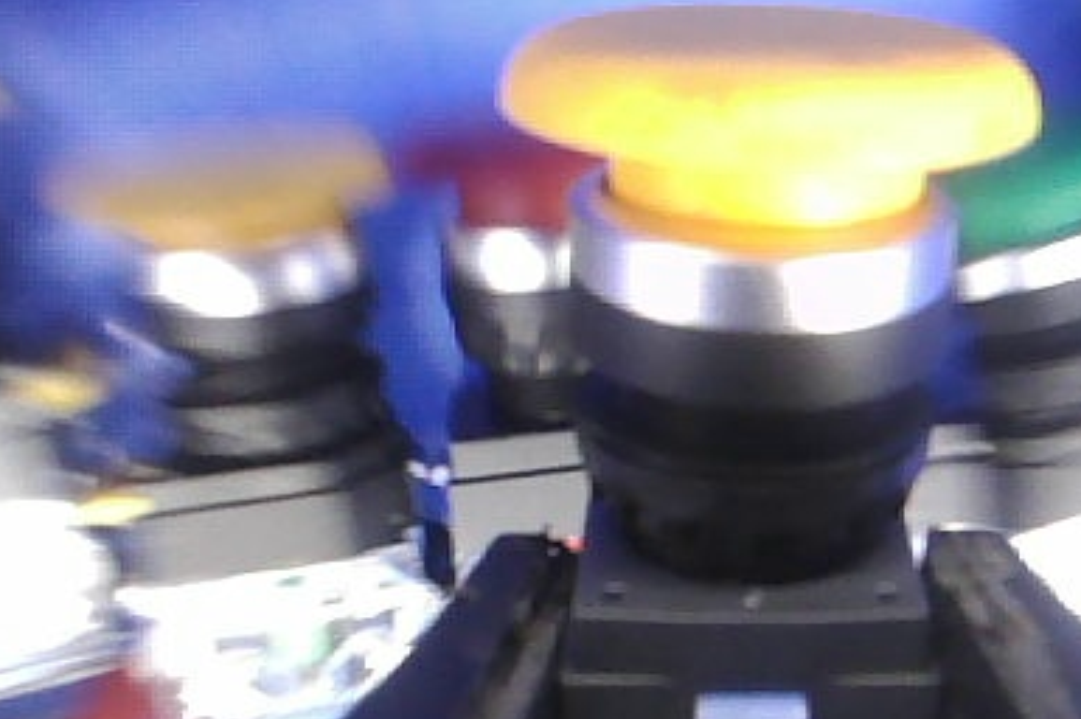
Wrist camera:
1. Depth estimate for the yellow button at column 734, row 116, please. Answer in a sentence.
From the viewpoint of this photo, the yellow button at column 734, row 116 is 9.2 centimeters away.
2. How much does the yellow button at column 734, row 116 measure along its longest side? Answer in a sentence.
The longest measurement of the yellow button at column 734, row 116 is around 3.9 centimeters.
